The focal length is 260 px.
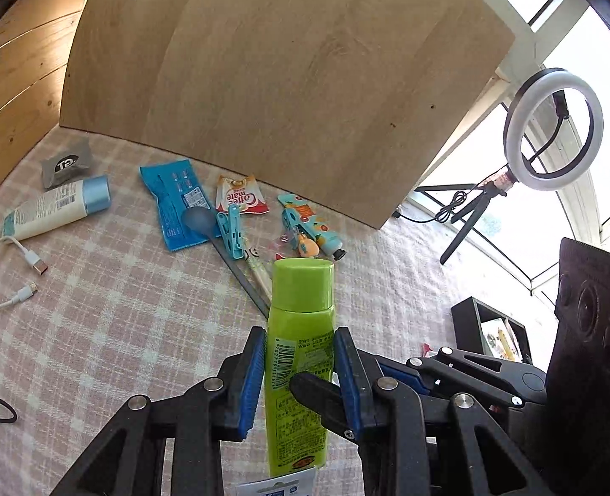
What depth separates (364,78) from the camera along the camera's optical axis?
9.88 inches

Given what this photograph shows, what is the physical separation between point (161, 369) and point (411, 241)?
424 mm

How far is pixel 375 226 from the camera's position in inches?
15.65

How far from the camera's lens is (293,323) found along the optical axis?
0.105m

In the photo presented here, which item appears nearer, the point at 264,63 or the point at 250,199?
the point at 264,63

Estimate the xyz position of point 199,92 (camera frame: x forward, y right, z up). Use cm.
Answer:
(24.8, -12.2, 18.6)

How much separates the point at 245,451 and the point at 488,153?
24.69 inches

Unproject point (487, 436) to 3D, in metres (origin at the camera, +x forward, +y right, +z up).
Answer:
(0.045, 0.054, -0.053)

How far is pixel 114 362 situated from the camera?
0.487 ft

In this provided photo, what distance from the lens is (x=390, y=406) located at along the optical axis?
6.5 centimetres

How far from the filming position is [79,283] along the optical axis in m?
0.163

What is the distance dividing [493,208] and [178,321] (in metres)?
0.739

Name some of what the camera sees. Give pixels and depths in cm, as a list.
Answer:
- lime-green tube (299, 351): 10.5 cm

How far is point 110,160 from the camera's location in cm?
24.3

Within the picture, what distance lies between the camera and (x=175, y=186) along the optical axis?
0.265 meters

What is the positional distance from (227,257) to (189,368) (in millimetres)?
113

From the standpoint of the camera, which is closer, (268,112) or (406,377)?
(406,377)

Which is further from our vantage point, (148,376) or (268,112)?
(268,112)
